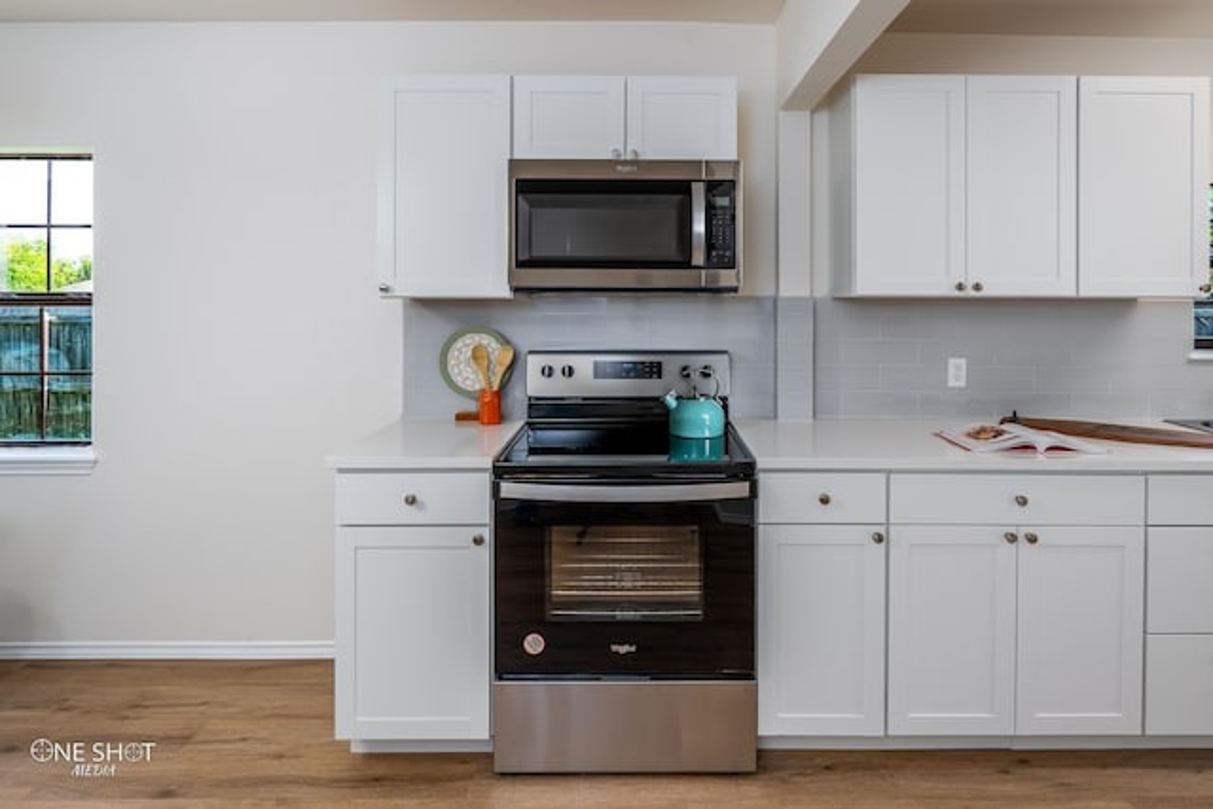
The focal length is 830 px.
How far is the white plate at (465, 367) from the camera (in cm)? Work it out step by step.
Edges: (486, 328), (452, 390)
Physical size across the line of sight ≈ 25.1 cm
Apparent size = √((486 − 452)² + (390 − 328)²) = 71 px
Depth = focal length × physical size ÷ apparent size = 830 × 25.1 ÷ 71 = 293.4 cm
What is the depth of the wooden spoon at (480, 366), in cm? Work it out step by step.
Edges: (478, 343), (485, 389)
Physical size across the line of sight ≈ 16.2 cm
Apparent size = √((485 − 478)² + (389 − 343)²) = 47 px
Depth = focal length × physical size ÷ apparent size = 830 × 16.2 ÷ 47 = 286.1 cm
